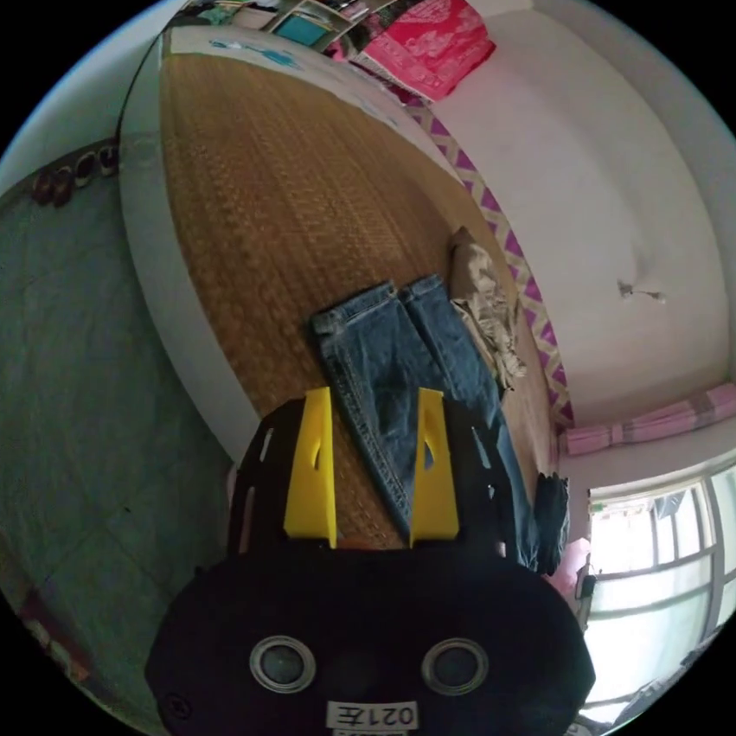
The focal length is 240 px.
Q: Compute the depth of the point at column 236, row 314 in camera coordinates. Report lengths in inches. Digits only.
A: 7.6
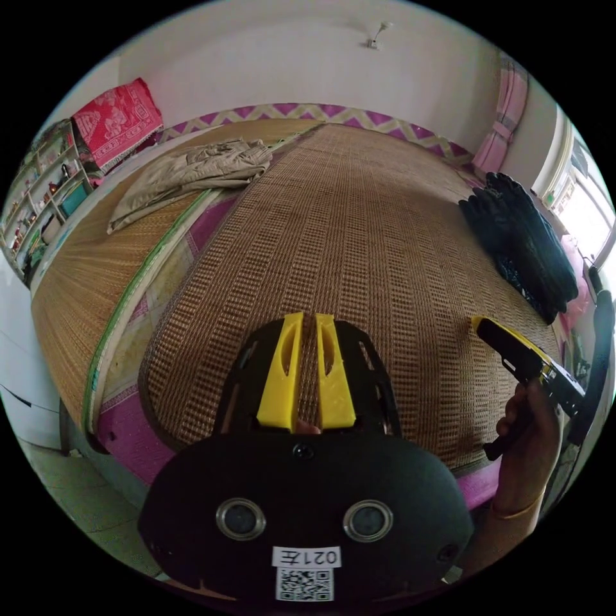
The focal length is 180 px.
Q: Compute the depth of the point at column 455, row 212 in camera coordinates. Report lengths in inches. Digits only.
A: 15.5
